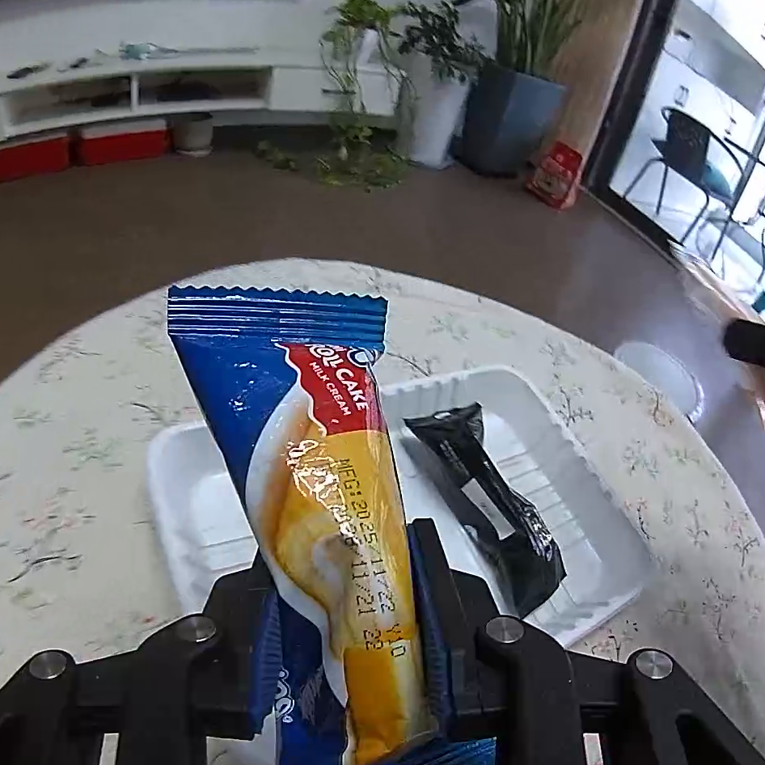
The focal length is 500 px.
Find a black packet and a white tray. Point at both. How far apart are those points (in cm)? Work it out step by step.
Black packet: at (501, 522), depth ≈ 30.8 cm
White tray: at (204, 533), depth ≈ 29.4 cm
Offset across the image ≈ 18.9 cm
Depth offset = 30.8 - 29.4 = 1.4 cm
Total distance = √(offset across the image² + depth offset²) = √(18.9² + 1.4²) = 19.0 cm
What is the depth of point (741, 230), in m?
2.060
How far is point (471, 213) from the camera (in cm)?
185.2
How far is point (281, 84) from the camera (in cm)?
170.4
